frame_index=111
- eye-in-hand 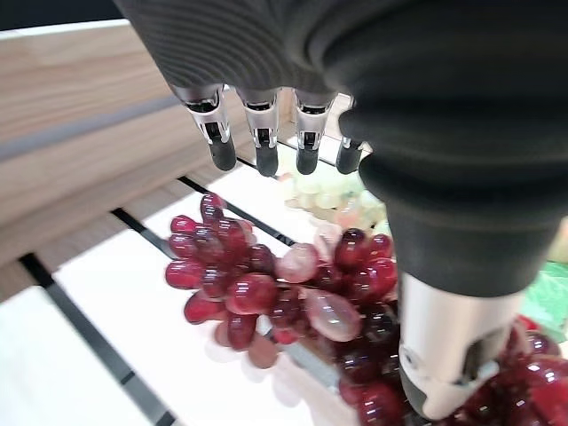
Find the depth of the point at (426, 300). roughly 7.4 centimeters
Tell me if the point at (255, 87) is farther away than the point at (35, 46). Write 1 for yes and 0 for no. 0
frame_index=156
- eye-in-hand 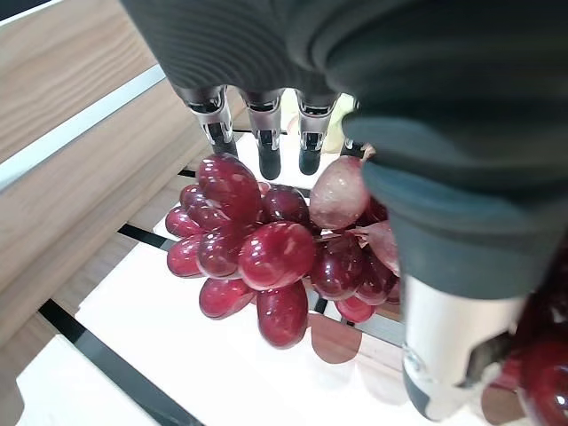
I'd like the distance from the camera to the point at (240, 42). roughly 6.7 centimeters
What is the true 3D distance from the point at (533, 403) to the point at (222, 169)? roughly 11.4 centimeters
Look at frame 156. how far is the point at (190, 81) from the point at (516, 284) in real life roughly 9.6 centimeters
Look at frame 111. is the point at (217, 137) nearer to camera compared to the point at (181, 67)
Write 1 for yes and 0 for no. 0
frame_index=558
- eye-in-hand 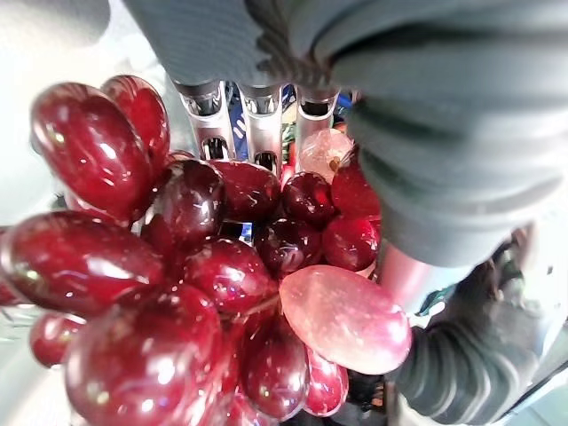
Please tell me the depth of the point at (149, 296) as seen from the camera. roughly 7.3 centimeters
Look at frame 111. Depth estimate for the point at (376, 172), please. roughly 6.5 centimeters
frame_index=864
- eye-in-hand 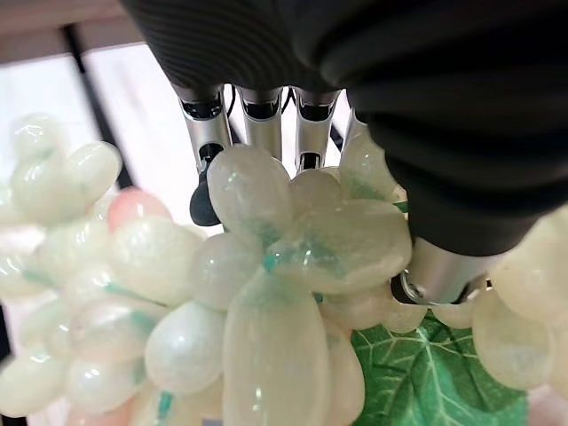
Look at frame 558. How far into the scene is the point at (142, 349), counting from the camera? roughly 6.1 centimeters
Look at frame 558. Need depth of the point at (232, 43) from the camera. roughly 6.8 centimeters
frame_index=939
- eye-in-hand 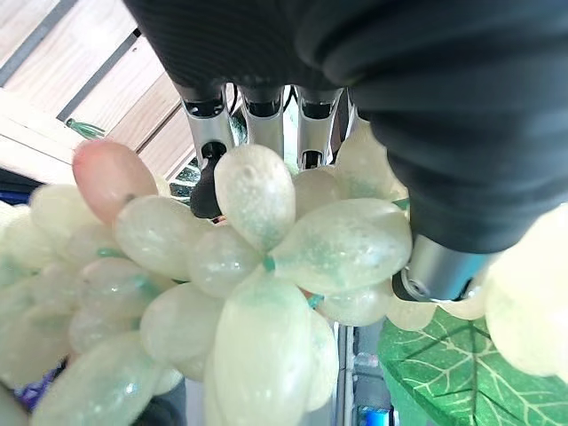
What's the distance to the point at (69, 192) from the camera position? roughly 10.6 centimeters
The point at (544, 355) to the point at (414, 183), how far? roughly 8.3 centimeters
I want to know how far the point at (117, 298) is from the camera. roughly 9.6 centimeters
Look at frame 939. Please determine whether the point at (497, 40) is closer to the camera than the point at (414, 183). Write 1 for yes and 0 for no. 1
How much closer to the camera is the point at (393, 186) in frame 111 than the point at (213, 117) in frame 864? 5.1 centimeters
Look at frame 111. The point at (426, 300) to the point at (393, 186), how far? roughly 3.3 centimeters
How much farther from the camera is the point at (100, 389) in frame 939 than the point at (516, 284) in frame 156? 4.3 centimeters
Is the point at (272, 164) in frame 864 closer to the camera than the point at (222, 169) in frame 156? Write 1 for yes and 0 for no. 1
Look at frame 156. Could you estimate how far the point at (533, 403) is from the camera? roughly 6.6 centimeters
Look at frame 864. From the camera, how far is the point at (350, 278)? roughly 8.0 centimeters
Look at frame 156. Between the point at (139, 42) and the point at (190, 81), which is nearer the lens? the point at (190, 81)
